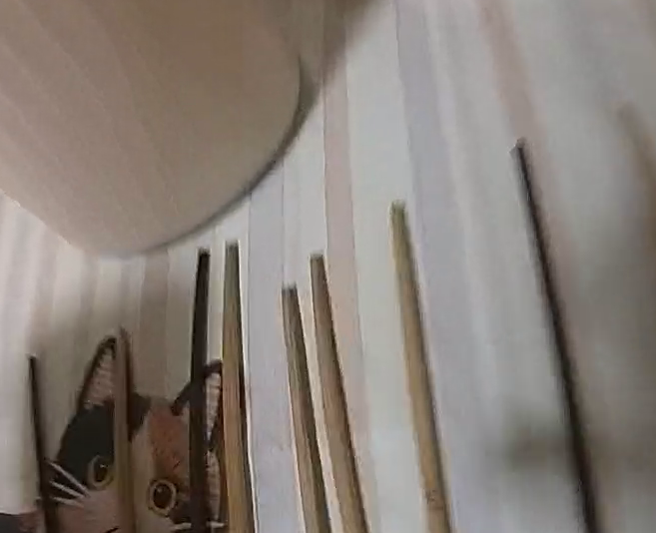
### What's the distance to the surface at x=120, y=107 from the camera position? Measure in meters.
0.231 meters

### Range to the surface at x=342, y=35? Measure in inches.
13.2 inches

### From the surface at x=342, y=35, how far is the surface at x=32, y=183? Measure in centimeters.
18.4 centimeters

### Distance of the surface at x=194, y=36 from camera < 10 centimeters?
no

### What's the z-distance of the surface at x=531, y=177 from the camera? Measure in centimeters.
25.5 centimeters

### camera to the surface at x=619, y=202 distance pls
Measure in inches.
9.3 inches

